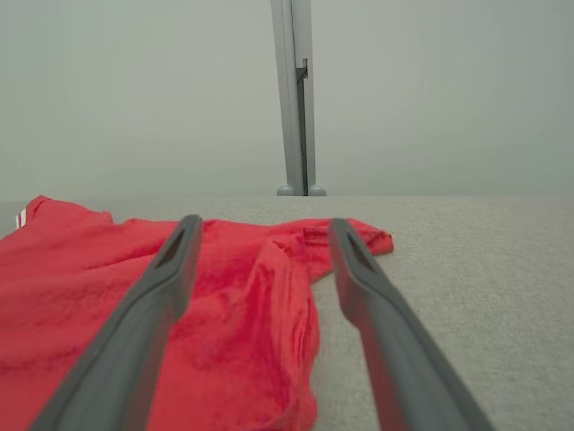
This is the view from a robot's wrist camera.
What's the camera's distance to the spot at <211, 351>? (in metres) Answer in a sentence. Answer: The distance between the lens and the spot at <211, 351> is 0.209 metres.
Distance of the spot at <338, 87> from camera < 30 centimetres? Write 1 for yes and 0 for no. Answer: 0
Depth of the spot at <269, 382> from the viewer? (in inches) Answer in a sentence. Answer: The camera is separated from the spot at <269, 382> by 7.5 inches.
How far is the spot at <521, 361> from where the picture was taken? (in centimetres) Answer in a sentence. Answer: The camera sees the spot at <521, 361> at a depth of 19.7 centimetres.
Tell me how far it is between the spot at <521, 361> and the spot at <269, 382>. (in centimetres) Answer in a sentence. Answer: The real-world distance between the spot at <521, 361> and the spot at <269, 382> is approximately 15.2 centimetres.
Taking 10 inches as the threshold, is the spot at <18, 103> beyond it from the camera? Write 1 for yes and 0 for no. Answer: 1
